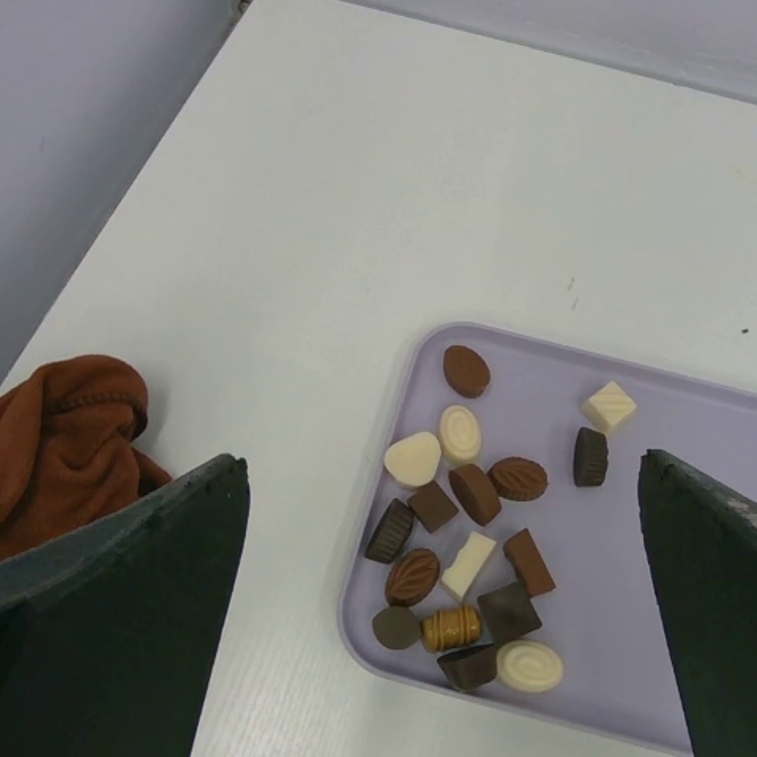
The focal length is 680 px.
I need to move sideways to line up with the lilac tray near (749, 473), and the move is 8 inches to the right.
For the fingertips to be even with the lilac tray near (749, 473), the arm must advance 6 inches.
